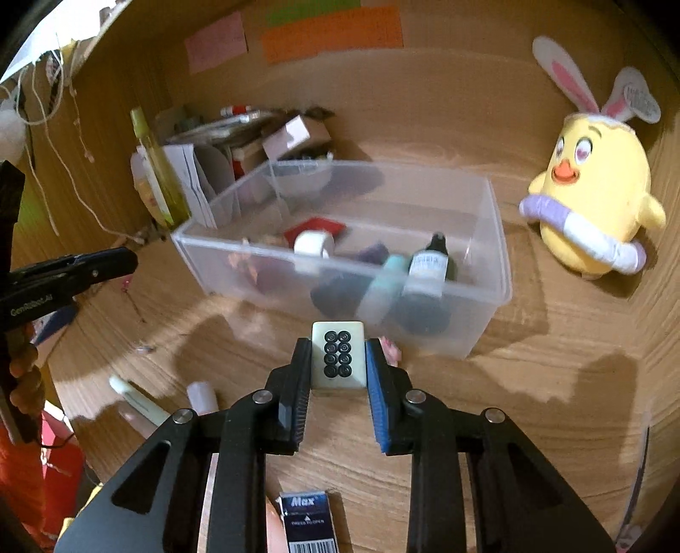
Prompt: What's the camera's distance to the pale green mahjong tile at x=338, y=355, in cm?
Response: 11.4 cm

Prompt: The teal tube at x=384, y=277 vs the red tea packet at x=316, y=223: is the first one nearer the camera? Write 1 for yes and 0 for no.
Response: 1

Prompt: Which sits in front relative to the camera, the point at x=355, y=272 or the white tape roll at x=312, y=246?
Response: the point at x=355, y=272

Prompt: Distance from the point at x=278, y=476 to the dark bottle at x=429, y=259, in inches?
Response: 7.2 in

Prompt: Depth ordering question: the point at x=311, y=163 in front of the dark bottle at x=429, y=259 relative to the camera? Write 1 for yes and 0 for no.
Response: 0

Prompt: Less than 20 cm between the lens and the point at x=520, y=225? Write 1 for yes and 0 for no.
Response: 0

